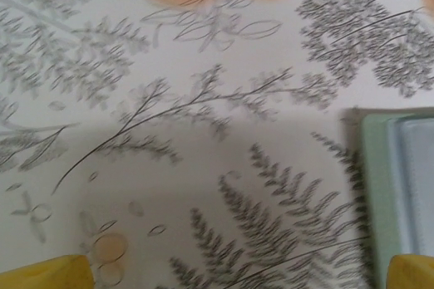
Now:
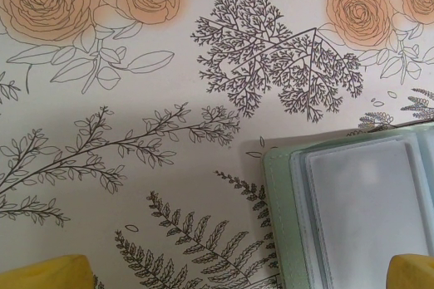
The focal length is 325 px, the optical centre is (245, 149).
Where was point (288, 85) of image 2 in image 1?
[384, 61]
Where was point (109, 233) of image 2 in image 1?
[214, 177]
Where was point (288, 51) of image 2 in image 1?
[385, 30]
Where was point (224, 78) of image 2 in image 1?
[324, 49]
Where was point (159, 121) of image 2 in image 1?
[264, 82]
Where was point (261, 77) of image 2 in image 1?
[358, 52]
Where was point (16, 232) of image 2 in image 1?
[136, 164]
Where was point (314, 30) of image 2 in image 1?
[410, 12]
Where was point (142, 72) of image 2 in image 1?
[252, 38]
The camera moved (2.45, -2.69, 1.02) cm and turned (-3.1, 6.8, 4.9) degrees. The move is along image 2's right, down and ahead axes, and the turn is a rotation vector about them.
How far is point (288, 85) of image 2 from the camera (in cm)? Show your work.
In image 1: (384, 61)
Lens distortion: small
Corrected for the turn = (384, 61) rotated by (3.1, -6.8, -4.9) degrees = (334, 36)
Shift in y = 36 - 85 = -49 px
Pixels from centre = 36 - 149 = -113 px
Depth = (focal length · move down - pixels from centre · move ahead) / shift = (325 · (-2.69) - (-113) · 1.02) / (-49) = (-874.25 - (-115.26)) / (-49) = -758.99 / (-49) = 15.5 cm
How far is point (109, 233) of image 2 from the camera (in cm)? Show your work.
In image 1: (214, 177)
Lens distortion: small
Corrected for the turn = (214, 177) rotated by (3.1, -6.8, -4.9) degrees = (176, 164)
Shift in y = 164 - 233 = -69 px
Pixels from centre = 164 - 149 = 15 px
Depth = (focal length · move down - pixels from centre · move ahead) / shift = (325 · (-2.69) - 15 · 1.02) / (-69) = (-874.25 - 15.3) / (-69) = -889.55 / (-69) = 12.9 cm
